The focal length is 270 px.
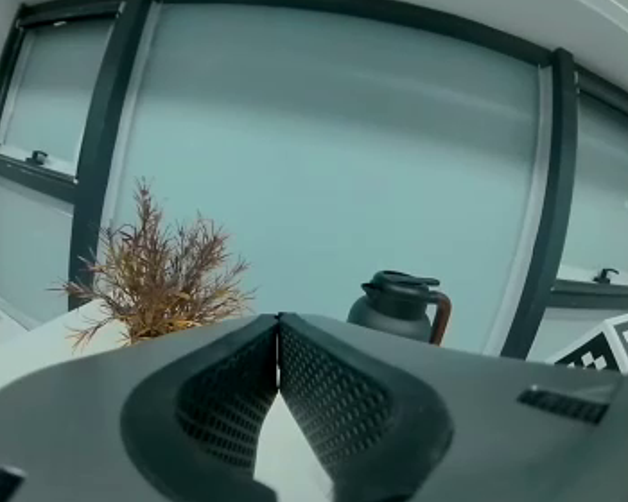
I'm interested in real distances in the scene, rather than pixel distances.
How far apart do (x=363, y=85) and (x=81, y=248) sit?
1.227 metres

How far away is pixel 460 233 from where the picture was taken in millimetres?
911

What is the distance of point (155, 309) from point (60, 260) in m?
1.166

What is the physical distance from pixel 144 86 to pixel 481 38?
1.295 metres

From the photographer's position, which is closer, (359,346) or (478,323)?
(359,346)

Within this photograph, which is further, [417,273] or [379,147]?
[417,273]

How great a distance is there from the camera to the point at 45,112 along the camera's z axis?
31.60 inches

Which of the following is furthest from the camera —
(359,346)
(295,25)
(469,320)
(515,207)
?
(469,320)

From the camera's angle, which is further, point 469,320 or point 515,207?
point 469,320

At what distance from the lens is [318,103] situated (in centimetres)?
80.9

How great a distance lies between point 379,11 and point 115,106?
1040 mm

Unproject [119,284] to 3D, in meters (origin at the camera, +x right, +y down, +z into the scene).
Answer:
(-0.233, 0.052, 0.289)

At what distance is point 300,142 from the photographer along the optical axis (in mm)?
842

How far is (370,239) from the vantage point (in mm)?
917

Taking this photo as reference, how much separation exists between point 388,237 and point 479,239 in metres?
0.340

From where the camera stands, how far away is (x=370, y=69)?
778 mm

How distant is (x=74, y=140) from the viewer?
0.840 metres

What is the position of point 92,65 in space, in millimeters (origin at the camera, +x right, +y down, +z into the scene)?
(-964, -757, 752)

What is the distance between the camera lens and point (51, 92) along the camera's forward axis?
2.553ft

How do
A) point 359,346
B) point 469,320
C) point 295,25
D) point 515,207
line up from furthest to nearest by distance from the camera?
point 469,320, point 515,207, point 295,25, point 359,346

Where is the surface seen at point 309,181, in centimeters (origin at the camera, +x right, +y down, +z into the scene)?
(-1.3, -22.5, 87.3)

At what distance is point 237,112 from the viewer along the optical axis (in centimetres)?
81.7

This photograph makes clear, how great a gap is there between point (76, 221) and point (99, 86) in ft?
1.769
